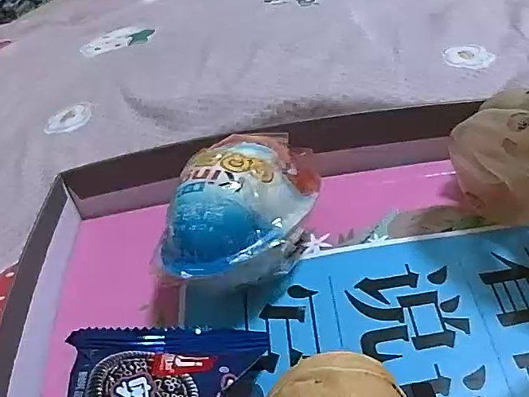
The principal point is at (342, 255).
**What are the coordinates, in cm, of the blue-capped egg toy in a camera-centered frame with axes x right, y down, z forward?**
(-3.4, -1.6, 15.6)

